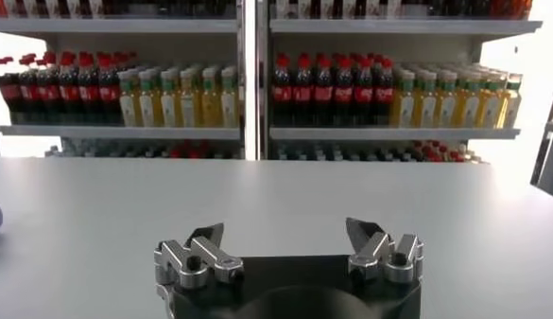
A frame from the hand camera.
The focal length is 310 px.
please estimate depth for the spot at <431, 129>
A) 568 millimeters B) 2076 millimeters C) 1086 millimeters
C)
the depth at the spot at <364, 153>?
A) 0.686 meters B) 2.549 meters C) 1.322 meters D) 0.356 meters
C)
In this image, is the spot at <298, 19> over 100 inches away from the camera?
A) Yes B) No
B)
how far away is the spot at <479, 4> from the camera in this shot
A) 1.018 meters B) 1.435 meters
A)
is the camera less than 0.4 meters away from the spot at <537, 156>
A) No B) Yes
A)
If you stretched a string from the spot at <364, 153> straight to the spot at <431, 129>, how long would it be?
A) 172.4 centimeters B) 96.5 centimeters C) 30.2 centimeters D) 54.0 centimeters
C)
